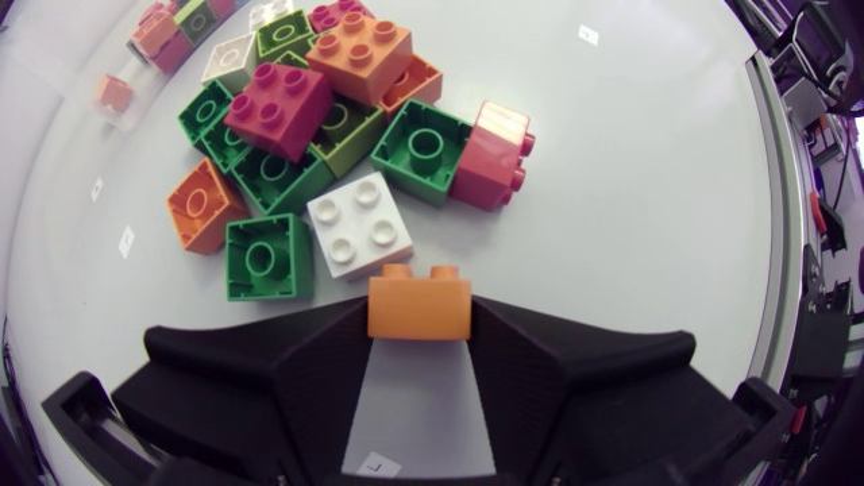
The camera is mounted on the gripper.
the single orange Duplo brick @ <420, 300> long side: 32 mm
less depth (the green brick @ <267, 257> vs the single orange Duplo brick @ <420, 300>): the single orange Duplo brick
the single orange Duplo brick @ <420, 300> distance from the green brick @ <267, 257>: 67 mm
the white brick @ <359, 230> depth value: 109 mm
